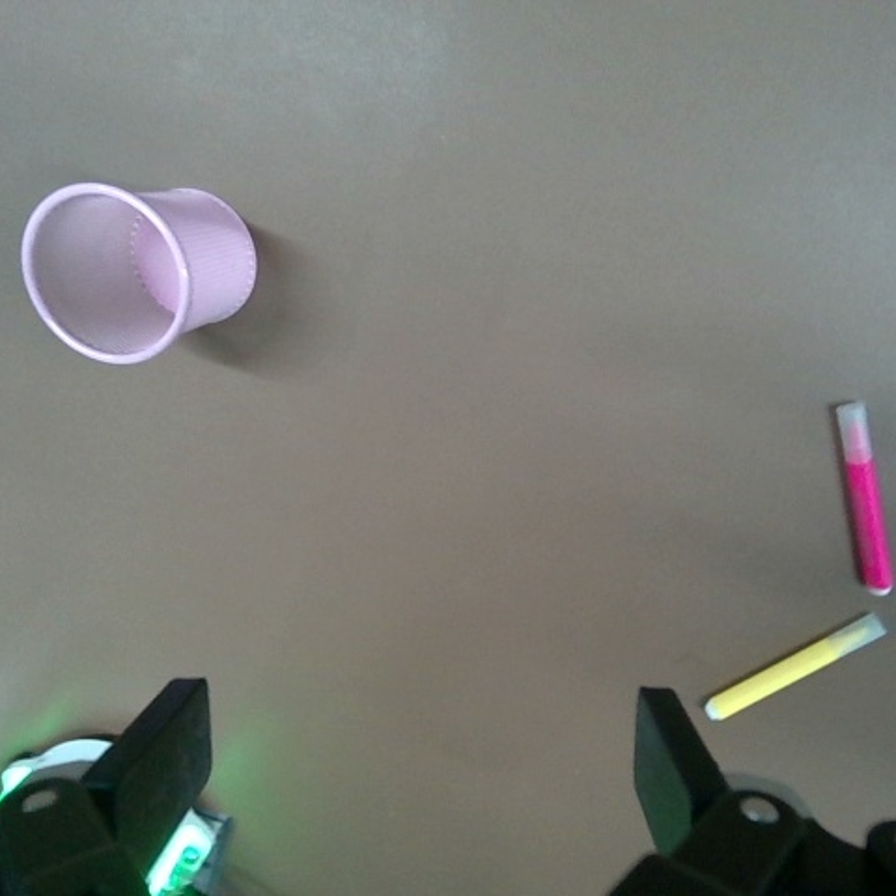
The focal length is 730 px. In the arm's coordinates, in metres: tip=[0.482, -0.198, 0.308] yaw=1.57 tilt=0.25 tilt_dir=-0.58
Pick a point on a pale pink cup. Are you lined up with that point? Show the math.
Pale pink cup: at (139, 273)
Going straight down, the gripper lands at: (519, 409)
Offset right in the picture ≈ -0.240 m
Offset up in the picture ≈ 0.089 m
Picture right, in the arm's axes = (cos(yaw), sin(yaw)) = (cos(1.57), sin(1.57)) = (0.001, 1.000)
Picture up, in the arm's axes = (-sin(yaw), cos(yaw)) = (-1.000, 0.001)
Move = offset right × picture right + offset up × picture up = -0.240 × (0.001, 1.000) + 0.089 × (-1.000, 0.001) = (-0.089, -0.240) m
Target = tip + move = (0.482, -0.198) + (-0.089, -0.240) = (0.393, -0.438) m
Distance to move = √((-0.089)² + (-0.240)²) = 0.256 m
Lined up (within 0.02 m)? 0.256 ≥ 0.02, so no
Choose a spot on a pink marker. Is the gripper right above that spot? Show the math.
Pink marker: at (863, 519)
Going straight down, the gripper lands at: (519, 409)
Offset right in the picture ≈ 0.214 m
Offset up in the picture ≈ -0.067 m
Picture right, in the arm's axes = (cos(yaw), sin(yaw)) = (cos(1.57), sin(1.57)) = (0.001, 1.000)
Picture up, in the arm's axes = (-sin(yaw), cos(yaw)) = (-1.000, 0.001)
Move = offset right × picture right + offset up × picture up = 0.214 × (0.001, 1.000) + (-0.067) × (-1.000, 0.001) = (0.067, 0.214) m
Target = tip + move = (0.482, -0.198) + (0.067, 0.214) = (0.549, 0.016) m
Distance to move = √(0.067² + 0.214²) = 0.224 m
Lined up (within 0.02 m)? 0.224 ≥ 0.02, so no
